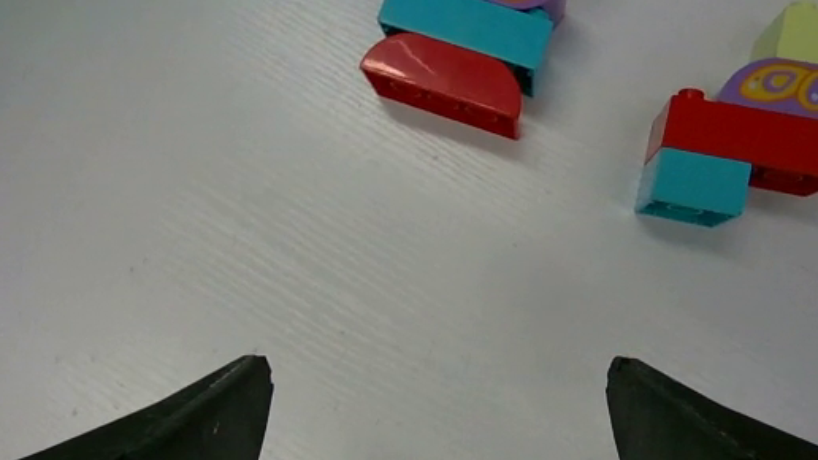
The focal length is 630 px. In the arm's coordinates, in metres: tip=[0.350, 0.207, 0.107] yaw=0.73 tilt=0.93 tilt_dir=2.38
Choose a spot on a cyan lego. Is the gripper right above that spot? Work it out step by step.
Cyan lego: pixel (509, 35)
Spot straight below the gripper: (469, 352)
Gap right in the picture ~ 0.019 m
Gap up in the picture ~ 0.114 m
Picture right, in the arm's axes = (cos(yaw), sin(yaw)) = (cos(0.73), sin(0.73)) = (0.745, 0.667)
Picture up, in the arm's axes = (-sin(yaw), cos(yaw)) = (-0.667, 0.745)
Move = gap right * picture right + gap up * picture up = 0.019 * (0.745, 0.667) + 0.114 * (-0.667, 0.745) = (-0.062, 0.098) m
New position = tip + move = (0.350, 0.207) + (-0.062, 0.098) = (0.288, 0.305) m
Length of the move = sqrt((-0.062)**2 + 0.098**2) = 0.116 m
Lined up (within 0.02 m)? 0.116 >= 0.02, so no
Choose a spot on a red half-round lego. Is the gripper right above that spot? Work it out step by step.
Red half-round lego: pixel (431, 75)
Spot straight below the gripper: (469, 352)
Gap right in the picture ~ -0.009 m
Gap up in the picture ~ 0.102 m
Picture right, in the arm's axes = (cos(yaw), sin(yaw)) = (cos(0.73), sin(0.73)) = (0.745, 0.667)
Picture up, in the arm's axes = (-sin(yaw), cos(yaw)) = (-0.667, 0.745)
Move = gap right * picture right + gap up * picture up = -0.009 * (0.745, 0.667) + 0.102 * (-0.667, 0.745) = (-0.075, 0.070) m
New position = tip + move = (0.350, 0.207) + (-0.075, 0.070) = (0.275, 0.277) m
Length of the move = sqrt((-0.075)**2 + 0.070**2) = 0.103 m
Lined up (within 0.02 m)? 0.103 >= 0.02, so no
